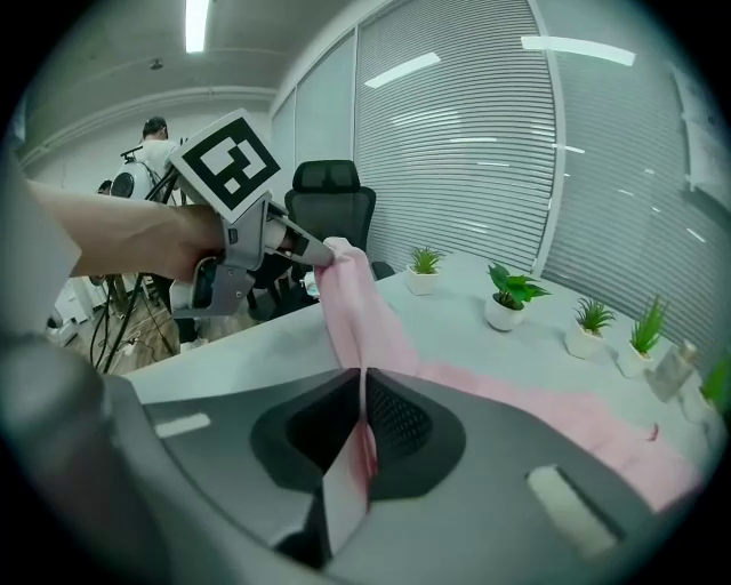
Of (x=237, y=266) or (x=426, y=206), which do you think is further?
(x=426, y=206)

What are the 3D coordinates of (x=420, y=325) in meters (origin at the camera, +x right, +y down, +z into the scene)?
(0.081, 0.059, 0.246)

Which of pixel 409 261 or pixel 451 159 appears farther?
pixel 409 261

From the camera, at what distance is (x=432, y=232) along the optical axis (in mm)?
779

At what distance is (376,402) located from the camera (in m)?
0.09

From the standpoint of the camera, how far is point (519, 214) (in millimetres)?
478

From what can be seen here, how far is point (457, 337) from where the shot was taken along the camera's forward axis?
0.22 metres

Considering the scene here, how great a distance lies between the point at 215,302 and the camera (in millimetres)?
121

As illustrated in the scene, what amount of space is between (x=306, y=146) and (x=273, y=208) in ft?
6.21

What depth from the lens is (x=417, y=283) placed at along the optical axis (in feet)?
1.03

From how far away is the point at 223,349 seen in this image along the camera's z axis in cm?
18.2

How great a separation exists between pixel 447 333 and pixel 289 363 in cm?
21.0

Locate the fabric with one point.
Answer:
(355, 298)

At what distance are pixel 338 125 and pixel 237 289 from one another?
4.848ft

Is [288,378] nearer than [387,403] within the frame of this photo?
No

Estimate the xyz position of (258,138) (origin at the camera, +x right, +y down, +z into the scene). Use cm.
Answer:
(-7.6, -10.4, 8.8)

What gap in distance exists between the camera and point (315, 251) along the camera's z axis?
18.3 cm

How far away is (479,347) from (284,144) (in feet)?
9.04
